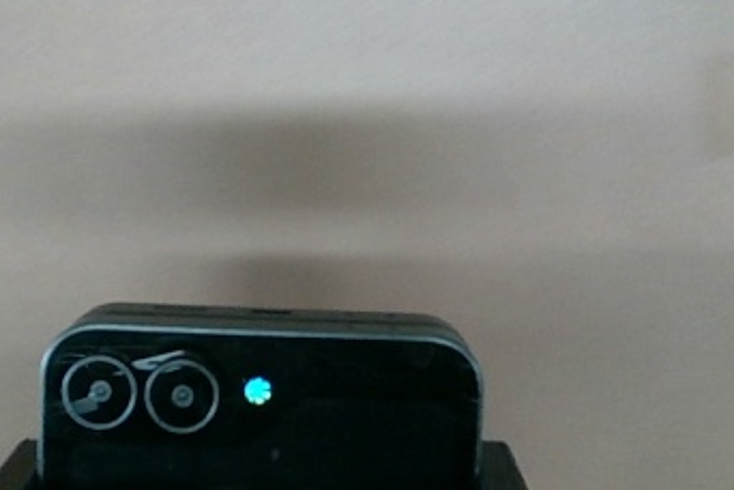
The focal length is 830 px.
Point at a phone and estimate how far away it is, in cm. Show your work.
Position in the image: (258, 471)
Edge pixels: (41, 483), (477, 483)
Apparent size = 477 - 41 = 436 px
True size: about 6.9 cm
Depth = focal length * true size / apparent size = 830 * 6.9 / 436 = 13.1 cm
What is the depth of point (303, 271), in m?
0.240
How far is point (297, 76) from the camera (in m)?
0.233
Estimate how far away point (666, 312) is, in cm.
23.8
